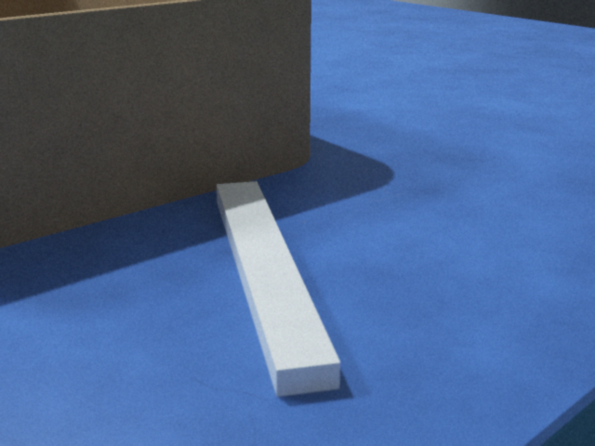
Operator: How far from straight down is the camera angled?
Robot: ~66 deg
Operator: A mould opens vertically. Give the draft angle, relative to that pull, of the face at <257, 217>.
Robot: ~90 deg
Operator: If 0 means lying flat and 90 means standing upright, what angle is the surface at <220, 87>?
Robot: ~90 deg
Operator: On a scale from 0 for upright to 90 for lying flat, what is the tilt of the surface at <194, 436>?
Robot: ~90 deg
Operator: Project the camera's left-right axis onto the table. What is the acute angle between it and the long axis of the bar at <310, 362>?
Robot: ~78 deg
